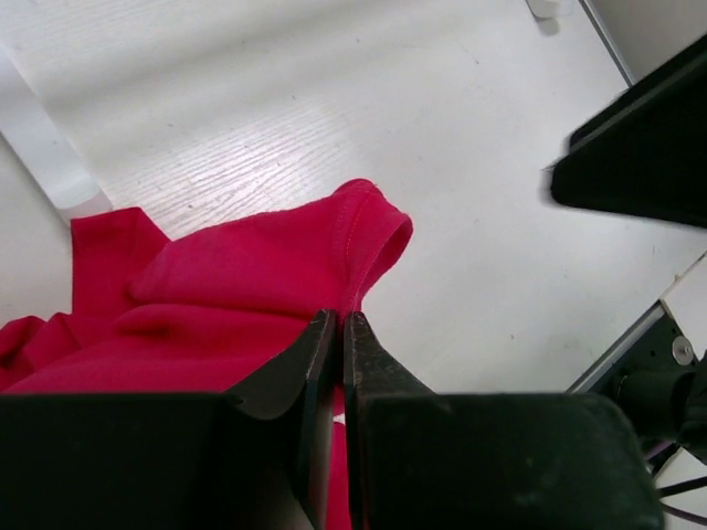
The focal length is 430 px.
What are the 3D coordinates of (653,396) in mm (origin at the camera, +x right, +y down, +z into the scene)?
(254, 108, 366)

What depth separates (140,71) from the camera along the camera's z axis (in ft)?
1.043

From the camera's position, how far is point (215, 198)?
0.322m

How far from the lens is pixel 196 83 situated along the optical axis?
330mm

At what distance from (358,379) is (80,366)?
0.742ft

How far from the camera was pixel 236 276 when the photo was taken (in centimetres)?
20.4

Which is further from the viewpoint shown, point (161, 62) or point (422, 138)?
point (422, 138)

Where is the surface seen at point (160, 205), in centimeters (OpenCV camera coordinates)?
(-14.0, -4.7, 30.8)

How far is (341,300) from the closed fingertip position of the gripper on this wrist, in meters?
0.006

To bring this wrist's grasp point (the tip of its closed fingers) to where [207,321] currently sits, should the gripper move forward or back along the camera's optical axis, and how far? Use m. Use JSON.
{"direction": "forward", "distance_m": 0.070}

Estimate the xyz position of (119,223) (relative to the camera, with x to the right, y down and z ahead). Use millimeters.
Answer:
(-159, -32, 289)

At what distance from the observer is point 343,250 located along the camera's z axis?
171mm

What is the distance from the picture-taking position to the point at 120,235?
29.0 centimetres

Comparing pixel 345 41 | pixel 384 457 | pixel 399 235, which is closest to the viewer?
pixel 384 457

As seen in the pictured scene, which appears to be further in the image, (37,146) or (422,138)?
(422,138)

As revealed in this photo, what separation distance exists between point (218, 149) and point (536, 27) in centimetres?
36.7

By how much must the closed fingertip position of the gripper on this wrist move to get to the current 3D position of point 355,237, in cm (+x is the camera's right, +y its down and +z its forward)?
(0.5, -2.9, 2.2)

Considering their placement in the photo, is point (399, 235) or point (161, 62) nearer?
point (399, 235)

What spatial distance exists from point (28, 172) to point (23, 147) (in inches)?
0.78

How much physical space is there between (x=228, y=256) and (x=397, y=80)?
0.263 meters

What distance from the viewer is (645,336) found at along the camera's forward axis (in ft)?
1.433

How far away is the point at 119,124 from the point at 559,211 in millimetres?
396

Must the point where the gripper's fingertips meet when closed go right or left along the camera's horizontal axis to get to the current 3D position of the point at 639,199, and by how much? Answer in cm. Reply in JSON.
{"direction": "right", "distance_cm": 8.3}

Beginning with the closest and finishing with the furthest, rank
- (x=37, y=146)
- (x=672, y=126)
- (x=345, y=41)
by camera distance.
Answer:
(x=672, y=126) < (x=37, y=146) < (x=345, y=41)

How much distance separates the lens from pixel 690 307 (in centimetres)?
46.6

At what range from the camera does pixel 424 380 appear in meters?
0.355

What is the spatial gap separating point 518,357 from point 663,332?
18.3cm
